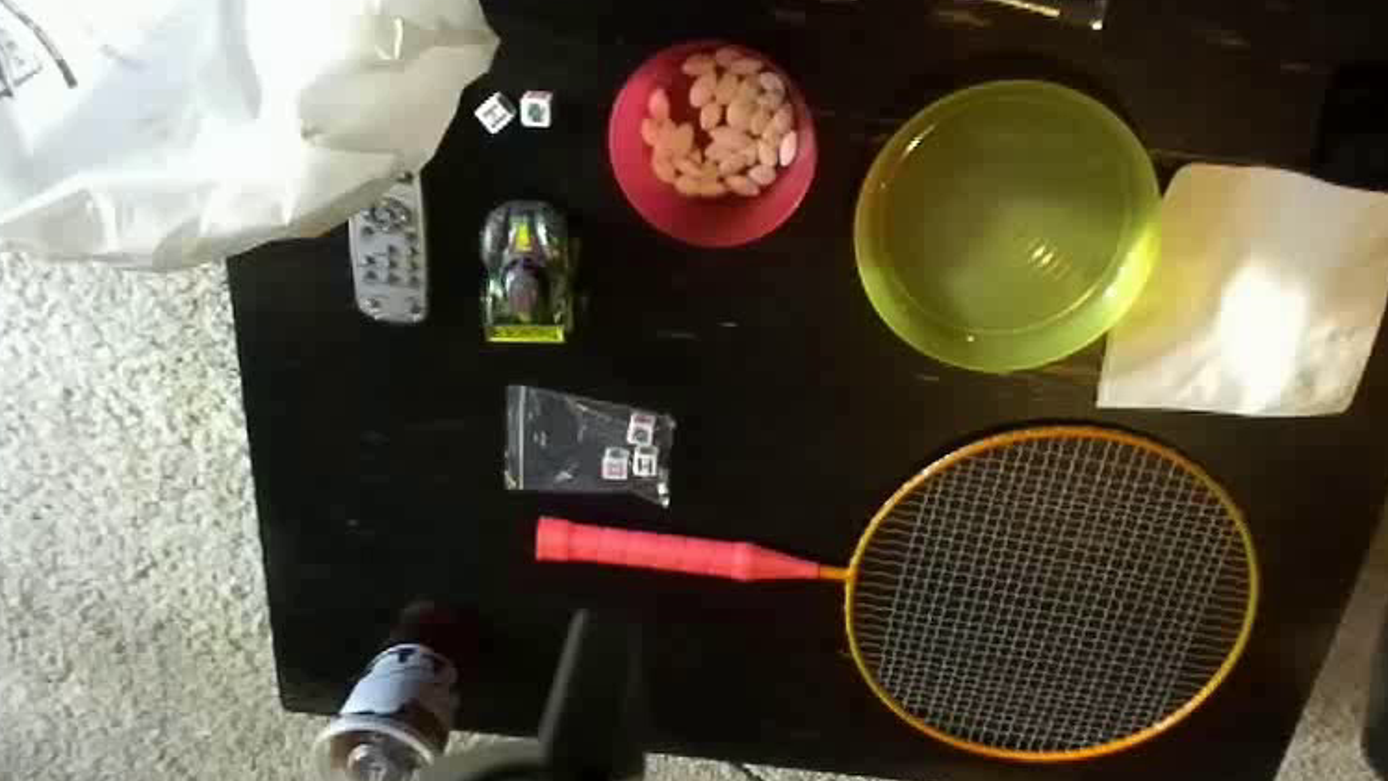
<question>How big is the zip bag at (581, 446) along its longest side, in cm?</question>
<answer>About 11.5 centimetres, I think.</answer>
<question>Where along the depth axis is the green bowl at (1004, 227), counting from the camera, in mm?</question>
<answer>Approximately 849 millimetres.</answer>
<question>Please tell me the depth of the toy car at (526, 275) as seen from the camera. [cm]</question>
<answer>I'd say 84.9 centimetres.</answer>
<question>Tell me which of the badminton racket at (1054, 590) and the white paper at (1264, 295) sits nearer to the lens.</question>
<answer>I'd say the white paper.</answer>
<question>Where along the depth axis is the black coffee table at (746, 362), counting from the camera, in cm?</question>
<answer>Depth: 91.0 centimetres.</answer>
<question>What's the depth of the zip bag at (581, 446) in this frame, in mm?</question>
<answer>The depth is 948 millimetres.</answer>
